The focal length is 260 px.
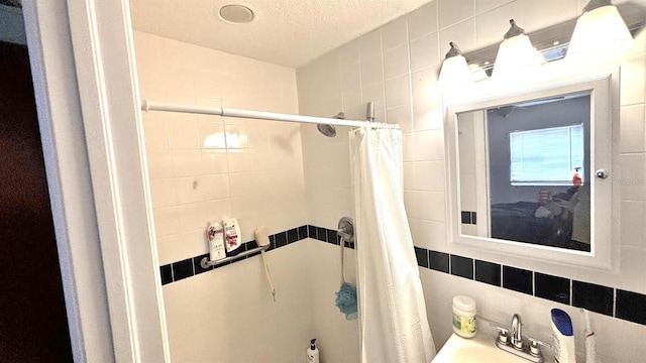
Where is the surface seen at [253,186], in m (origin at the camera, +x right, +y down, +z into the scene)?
(-0.43, 0.03, 1.61)

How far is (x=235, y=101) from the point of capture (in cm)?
154

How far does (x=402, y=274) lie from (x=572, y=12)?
3.64ft

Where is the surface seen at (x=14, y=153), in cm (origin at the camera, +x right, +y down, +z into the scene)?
(-41, -4, 34)

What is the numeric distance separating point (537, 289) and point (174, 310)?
1.63m

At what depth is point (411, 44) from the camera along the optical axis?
1220 millimetres

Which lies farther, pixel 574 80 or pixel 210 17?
pixel 210 17

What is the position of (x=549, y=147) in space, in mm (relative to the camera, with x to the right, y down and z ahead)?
(819, -122, 926)

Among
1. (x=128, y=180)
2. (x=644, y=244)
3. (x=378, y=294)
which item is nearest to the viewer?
(x=128, y=180)

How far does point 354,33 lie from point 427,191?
0.92m

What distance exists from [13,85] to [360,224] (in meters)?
1.04

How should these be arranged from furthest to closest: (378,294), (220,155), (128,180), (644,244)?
(220,155), (378,294), (644,244), (128,180)

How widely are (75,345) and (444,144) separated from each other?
1.26 meters

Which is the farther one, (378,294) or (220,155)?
(220,155)

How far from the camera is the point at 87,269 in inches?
12.9

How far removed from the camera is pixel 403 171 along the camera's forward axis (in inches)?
52.0

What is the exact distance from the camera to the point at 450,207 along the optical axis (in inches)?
45.4

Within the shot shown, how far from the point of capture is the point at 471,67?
3.43 feet

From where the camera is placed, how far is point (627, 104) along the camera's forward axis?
77 centimetres

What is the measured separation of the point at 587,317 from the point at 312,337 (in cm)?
160

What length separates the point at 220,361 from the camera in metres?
1.46

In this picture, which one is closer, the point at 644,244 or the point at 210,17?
the point at 644,244

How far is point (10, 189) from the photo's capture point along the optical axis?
13.2 inches
